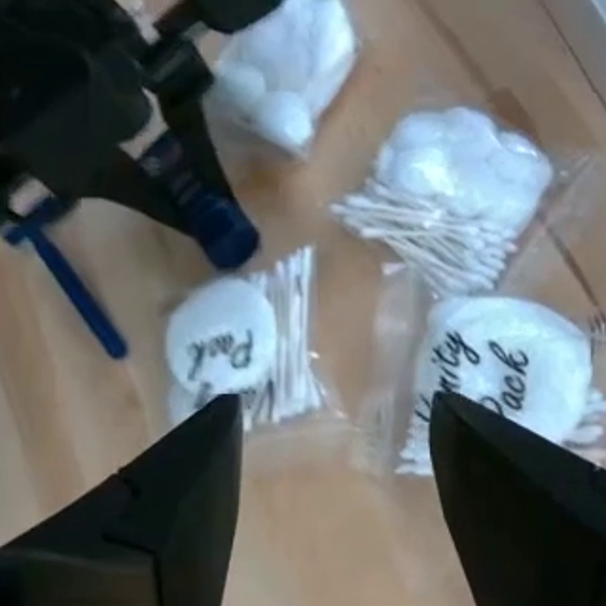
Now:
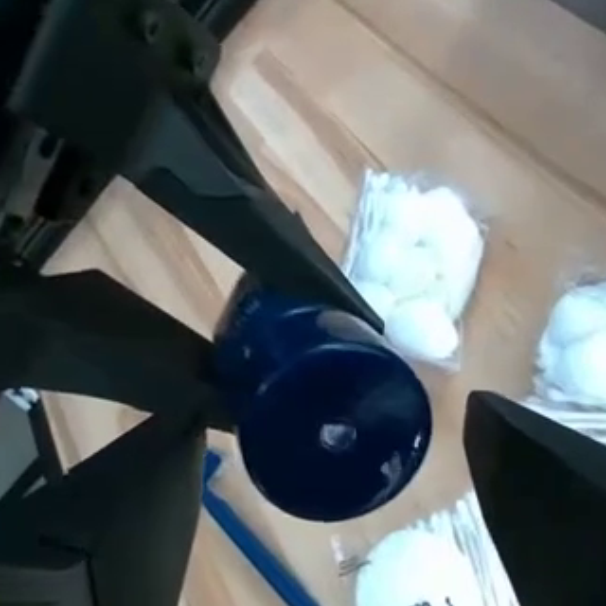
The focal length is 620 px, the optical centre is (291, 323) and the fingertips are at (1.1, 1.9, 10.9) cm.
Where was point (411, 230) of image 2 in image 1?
[297, 29]
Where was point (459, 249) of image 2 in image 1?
[332, 55]
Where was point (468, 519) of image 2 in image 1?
[283, 278]
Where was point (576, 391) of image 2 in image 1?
[398, 188]
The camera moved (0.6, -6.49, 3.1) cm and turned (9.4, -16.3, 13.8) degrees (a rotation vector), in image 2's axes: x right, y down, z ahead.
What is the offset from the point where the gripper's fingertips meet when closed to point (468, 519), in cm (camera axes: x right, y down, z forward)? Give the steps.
Same point in image 1: (283, 278)
Lens distortion: small
With the camera's turn undone = (283, 278) rotated by (-9.4, 16.3, -13.8) degrees = (464, 361)
Shift in y = 361 - 519 = -158 px
Pixels from centre = 361 - 323 = 38 px
Depth = (focal length * move down - pixels from centre * move ahead) / shift = (620 * (-6.49) - 38 * 3.1) / (-158) = (-4023.8 - 117.8) / (-158) = -4141.6 / (-158) = 26.2 cm
Right of the camera: about 7.6 cm
Down from the camera: about 8.4 cm
From the fingertips = (right, down, depth) - fingertips = (7.6, 8.4, 26.2) - (1.1, 1.9, 10.9) = (6.5, 6.5, 15.3) cm
Between the fingers? no
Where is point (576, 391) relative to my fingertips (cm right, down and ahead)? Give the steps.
Same point in image 1: (398, 188)
Lens distortion: small
With the camera's turn undone = (398, 188) rotated by (-9.4, 16.3, -13.8) degrees = (561, 239)
Shift in y = 239 - 391 = -152 px
Pixels from centre = 239 - 323 = -84 px
Depth = (focal length * move down - pixels from centre * move ahead) / shift = (620 * (-6.49) - (-84) * 3.1) / (-152) = (-4023.8 - (-260.4)) / (-152) = -3763.4 / (-152) = 24.8 cm
Right of the camera = (x - centre x) * depth / focal length = (576 - 291) * 24.8 / 620 = 11.4 cm
Down from the camera = (y - centre y) * depth / focal length = (391 - 323) * 24.8 / 620 = 2.7 cm
From the fingertips = (right, down, depth) - fingertips = (11.4, 2.7, 24.8) - (1.1, 1.9, 10.9) = (10.3, 0.8, 13.9) cm
Between the fingers? no
